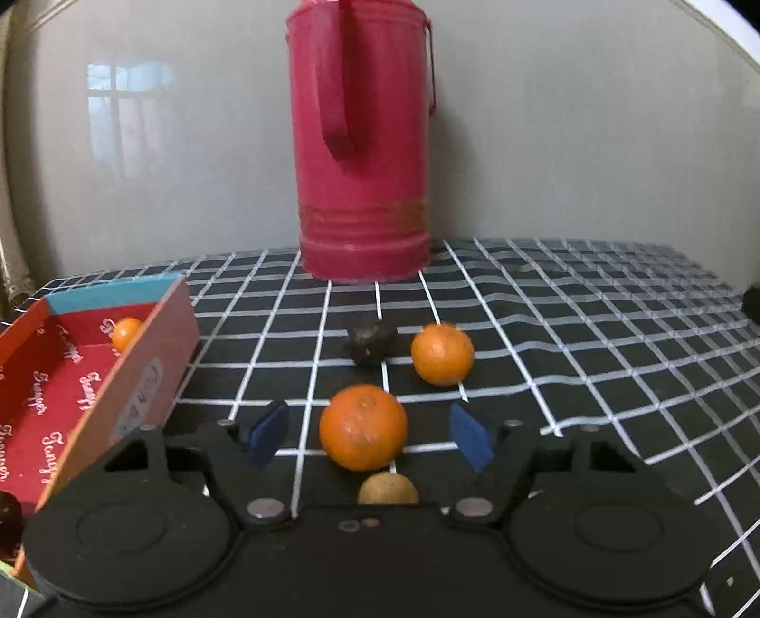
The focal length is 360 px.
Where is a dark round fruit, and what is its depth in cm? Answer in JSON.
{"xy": [372, 341], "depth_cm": 22.5}
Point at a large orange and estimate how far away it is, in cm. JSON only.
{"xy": [364, 427], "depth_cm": 14.7}
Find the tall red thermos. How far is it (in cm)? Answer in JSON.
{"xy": [364, 143], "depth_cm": 28.1}
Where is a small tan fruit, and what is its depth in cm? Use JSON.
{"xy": [388, 488], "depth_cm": 12.7}
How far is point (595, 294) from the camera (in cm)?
31.5
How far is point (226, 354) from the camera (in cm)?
25.0
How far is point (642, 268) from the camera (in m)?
0.379
